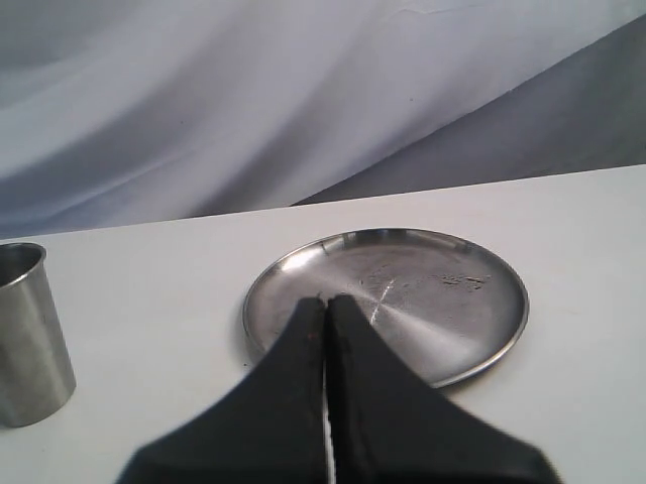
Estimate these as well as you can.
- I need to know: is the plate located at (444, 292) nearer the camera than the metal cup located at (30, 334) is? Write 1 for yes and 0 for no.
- 0
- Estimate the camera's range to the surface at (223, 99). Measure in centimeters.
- 83.2 centimeters
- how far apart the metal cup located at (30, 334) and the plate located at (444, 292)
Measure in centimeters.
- 32.1 centimeters
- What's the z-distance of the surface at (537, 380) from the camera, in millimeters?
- 351 millimeters
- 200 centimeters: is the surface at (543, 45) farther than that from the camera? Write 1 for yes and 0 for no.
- 0
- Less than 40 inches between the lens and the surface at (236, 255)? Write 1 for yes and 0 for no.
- 1
